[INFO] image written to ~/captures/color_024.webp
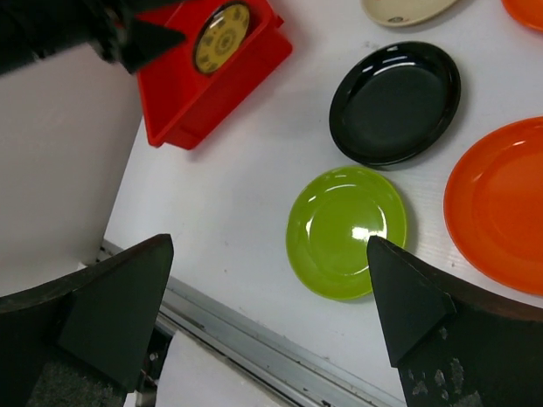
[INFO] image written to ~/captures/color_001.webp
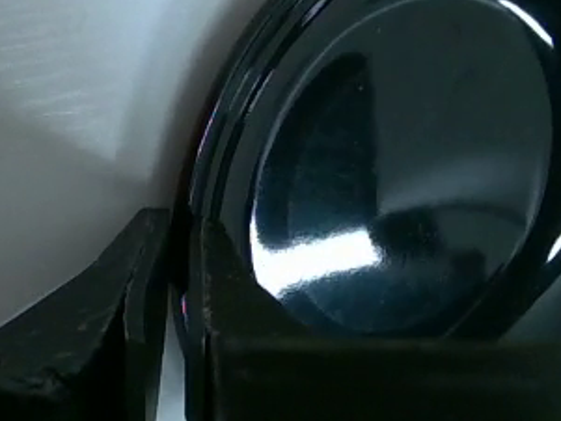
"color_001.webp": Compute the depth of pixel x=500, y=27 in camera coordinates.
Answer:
roughly 197 millimeters
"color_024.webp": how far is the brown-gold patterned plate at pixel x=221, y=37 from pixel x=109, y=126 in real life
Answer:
roughly 359 millimeters
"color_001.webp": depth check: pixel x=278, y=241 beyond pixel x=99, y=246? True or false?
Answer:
true
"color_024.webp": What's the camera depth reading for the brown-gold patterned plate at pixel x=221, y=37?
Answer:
roughly 616 millimeters
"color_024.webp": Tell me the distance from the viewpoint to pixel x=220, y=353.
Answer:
roughly 481 millimeters
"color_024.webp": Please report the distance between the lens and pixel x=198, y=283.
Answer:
roughly 537 millimeters
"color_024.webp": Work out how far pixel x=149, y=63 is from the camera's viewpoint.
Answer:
roughly 397 millimeters
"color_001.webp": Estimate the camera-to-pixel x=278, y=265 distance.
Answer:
roughly 174 millimeters
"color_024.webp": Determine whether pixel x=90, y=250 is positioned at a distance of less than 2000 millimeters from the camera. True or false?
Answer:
true
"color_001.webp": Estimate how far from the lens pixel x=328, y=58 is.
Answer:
roughly 164 millimeters
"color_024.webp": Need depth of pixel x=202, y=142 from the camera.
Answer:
roughly 618 millimeters
